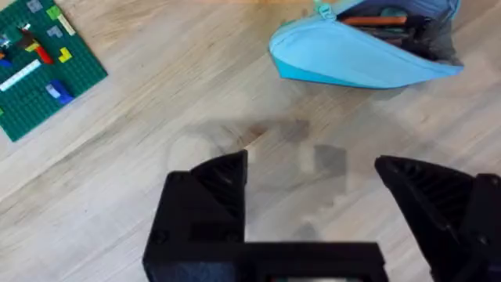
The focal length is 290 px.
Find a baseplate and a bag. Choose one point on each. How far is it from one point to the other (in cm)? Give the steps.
Baseplate: at (28, 105), depth ≈ 40.0 cm
Bag: at (324, 52), depth ≈ 35.5 cm
Difference across the image ≈ 40.8 cm
Depth difference = 40.0 - 35.5 = 4.5 cm
Straight-line distance = √(difference across the image² + depth difference²) = √(40.8² + 4.5²) = 41.0 cm
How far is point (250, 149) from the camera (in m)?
0.403
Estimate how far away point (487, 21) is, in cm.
42.1
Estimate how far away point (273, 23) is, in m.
0.415
